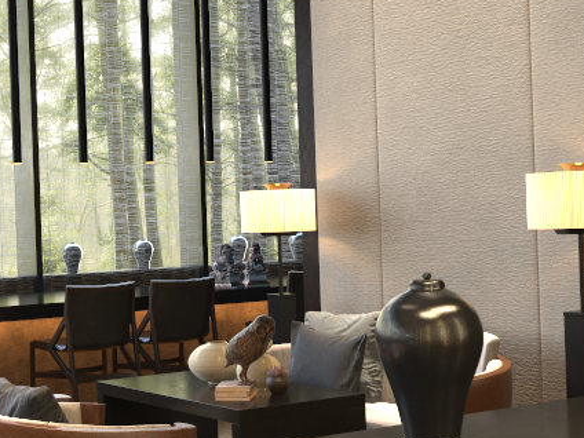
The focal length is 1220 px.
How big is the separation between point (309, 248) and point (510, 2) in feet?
5.75

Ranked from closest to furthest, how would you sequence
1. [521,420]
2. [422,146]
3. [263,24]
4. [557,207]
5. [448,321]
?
[448,321] < [521,420] < [557,207] < [422,146] < [263,24]

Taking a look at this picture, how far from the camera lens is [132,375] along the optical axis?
7191 millimetres

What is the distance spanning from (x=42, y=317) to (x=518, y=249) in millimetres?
3219

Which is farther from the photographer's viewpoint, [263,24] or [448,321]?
[263,24]

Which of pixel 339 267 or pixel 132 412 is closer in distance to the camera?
pixel 132 412

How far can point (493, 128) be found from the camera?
17.8 ft

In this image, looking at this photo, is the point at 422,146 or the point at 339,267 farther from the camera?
the point at 339,267

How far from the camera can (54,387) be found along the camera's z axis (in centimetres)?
774

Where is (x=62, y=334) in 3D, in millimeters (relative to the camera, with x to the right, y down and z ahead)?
(-1481, 746, 7786)

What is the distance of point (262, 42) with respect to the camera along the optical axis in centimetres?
885

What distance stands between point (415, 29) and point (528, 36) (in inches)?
26.6

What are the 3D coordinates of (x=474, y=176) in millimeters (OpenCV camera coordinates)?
(795, -185, 5510)

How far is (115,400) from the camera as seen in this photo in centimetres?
509

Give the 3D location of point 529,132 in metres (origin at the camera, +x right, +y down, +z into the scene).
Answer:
(0.98, -0.36, 5.26)

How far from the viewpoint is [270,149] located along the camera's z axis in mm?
8851

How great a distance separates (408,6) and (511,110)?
81 cm

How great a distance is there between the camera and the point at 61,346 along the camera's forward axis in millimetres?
7113

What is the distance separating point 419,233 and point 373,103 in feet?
2.27

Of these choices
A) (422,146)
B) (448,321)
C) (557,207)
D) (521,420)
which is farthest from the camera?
(422,146)

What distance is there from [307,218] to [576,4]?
1710 millimetres

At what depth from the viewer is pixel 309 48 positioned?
6.40m

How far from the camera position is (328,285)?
20.8ft
